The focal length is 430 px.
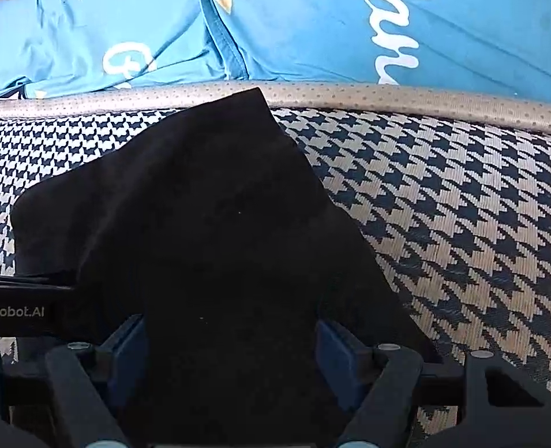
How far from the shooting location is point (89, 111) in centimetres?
45.1

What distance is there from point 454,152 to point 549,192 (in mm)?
71

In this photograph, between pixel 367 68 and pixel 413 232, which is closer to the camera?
pixel 413 232

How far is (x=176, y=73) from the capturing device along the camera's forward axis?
0.418m

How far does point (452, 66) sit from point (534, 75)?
0.071 meters

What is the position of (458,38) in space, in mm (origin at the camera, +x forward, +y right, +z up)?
(300, 150, 147)

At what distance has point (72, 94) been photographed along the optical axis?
1.573ft

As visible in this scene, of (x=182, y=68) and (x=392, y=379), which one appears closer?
(x=392, y=379)

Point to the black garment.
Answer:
[204, 227]

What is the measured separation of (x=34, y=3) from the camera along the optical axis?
1.498ft

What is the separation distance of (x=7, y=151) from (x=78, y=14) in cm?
18.7

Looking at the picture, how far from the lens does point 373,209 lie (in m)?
0.246

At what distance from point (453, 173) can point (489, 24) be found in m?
0.140

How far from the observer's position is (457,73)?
312mm

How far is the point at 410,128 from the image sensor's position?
0.302m

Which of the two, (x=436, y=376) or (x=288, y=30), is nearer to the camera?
(x=436, y=376)

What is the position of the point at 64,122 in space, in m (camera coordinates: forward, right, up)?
(0.441, -0.240, 0.118)

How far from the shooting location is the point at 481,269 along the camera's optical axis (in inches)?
7.90
